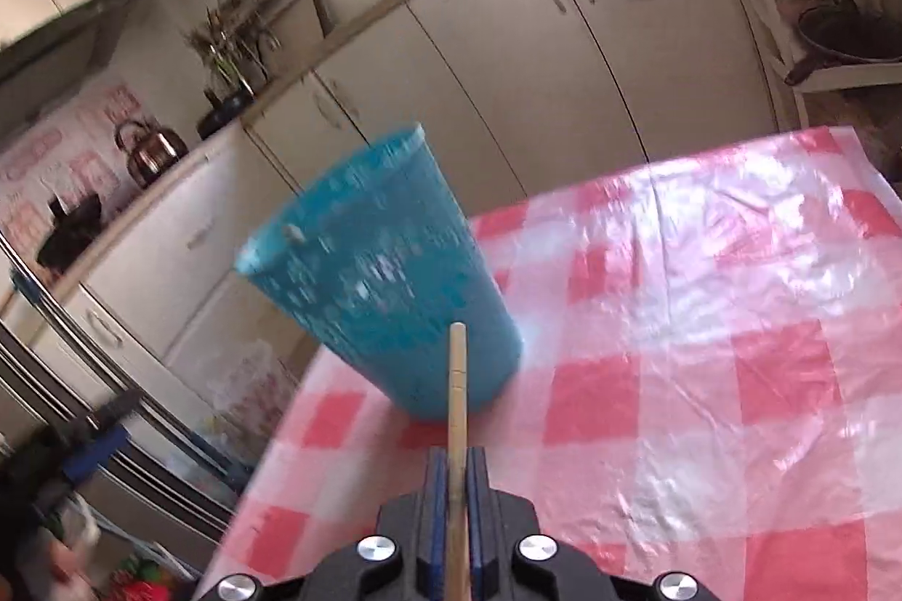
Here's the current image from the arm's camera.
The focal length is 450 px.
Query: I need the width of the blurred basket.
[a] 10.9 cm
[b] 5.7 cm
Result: a
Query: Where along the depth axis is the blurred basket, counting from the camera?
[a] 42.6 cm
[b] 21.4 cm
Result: b
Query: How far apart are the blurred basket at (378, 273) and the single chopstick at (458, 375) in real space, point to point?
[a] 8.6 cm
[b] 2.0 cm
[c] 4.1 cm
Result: a
